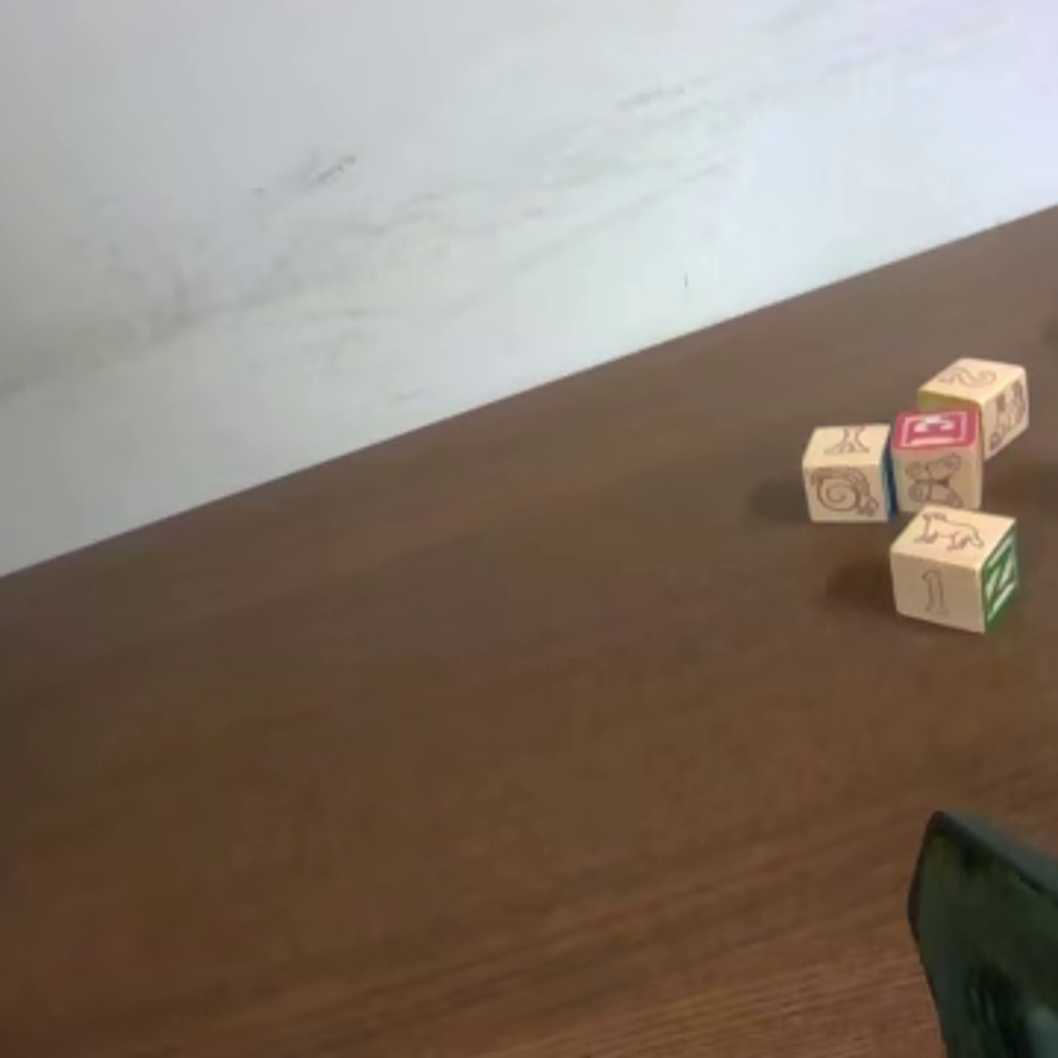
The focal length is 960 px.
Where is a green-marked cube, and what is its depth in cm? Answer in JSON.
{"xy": [950, 568], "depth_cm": 31.3}
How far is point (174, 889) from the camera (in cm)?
35.1
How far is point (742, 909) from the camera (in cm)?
26.8
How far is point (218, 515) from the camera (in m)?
0.62
